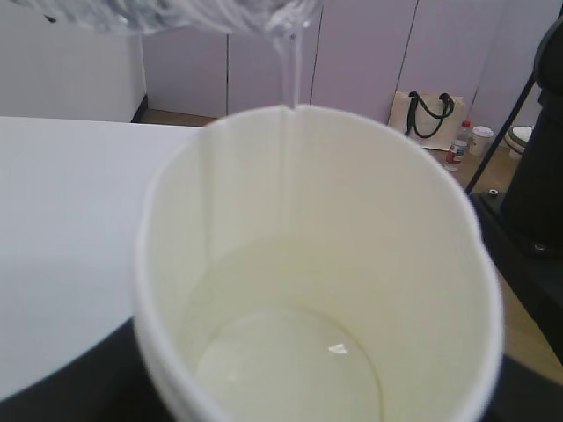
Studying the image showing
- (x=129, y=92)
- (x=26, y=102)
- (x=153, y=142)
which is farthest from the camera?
(x=129, y=92)

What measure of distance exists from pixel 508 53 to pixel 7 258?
2.25 m

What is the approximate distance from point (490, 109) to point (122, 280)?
7.485ft

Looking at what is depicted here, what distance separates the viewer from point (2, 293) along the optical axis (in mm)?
273

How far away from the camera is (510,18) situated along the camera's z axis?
6.386ft

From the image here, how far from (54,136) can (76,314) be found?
247mm

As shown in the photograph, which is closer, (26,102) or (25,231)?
(25,231)

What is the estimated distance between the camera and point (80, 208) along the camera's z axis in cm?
35.0

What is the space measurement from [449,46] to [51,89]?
5.514 ft

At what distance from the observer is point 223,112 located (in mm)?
2098

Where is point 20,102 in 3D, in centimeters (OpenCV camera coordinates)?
(-57.2, -20.7, 95.8)

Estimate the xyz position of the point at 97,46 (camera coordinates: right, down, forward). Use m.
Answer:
(-0.594, -0.485, 1.406)

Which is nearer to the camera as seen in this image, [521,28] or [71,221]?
[71,221]

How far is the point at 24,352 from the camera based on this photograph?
9.46 inches

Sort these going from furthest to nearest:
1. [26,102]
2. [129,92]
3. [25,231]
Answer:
[129,92] → [26,102] → [25,231]

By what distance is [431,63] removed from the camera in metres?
2.05

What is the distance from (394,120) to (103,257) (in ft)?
6.68

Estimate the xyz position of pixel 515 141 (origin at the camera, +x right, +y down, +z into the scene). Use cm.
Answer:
(101.4, -23.8, 189.8)

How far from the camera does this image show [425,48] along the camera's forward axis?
2004mm

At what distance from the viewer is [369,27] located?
6.286 feet

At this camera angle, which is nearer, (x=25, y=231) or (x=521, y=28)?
(x=25, y=231)

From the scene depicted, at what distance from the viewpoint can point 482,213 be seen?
1.117 feet

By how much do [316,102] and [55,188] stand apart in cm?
182.2
